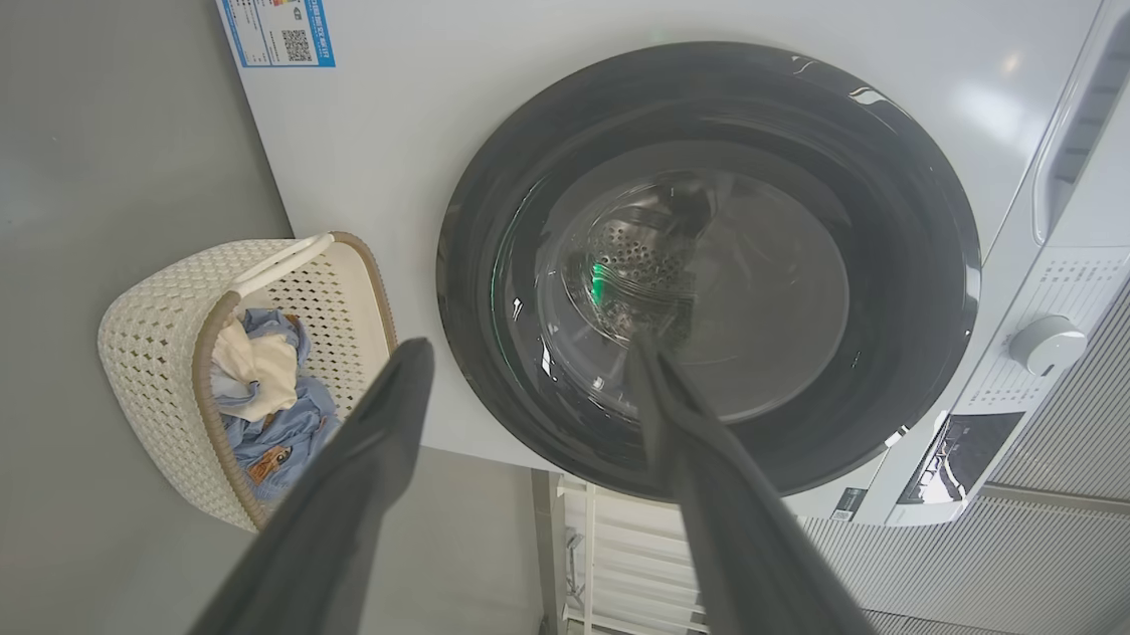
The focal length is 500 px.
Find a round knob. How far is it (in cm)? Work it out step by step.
Pixel: (1048, 345)
Edge pixels: (1026, 368), (1070, 321)
Apparent span = √((1070 − 1026)² + (368 − 321)²) = 64 px
Physical span ≈ 5.0 cm
Depth = focal length × physical span / apparent span = 500 × 5.0 / 64 = 39.1 cm
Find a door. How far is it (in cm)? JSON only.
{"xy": [907, 243], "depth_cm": 36.7}
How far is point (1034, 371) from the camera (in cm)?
40.8
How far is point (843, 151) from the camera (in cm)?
35.0
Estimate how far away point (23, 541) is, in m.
0.335
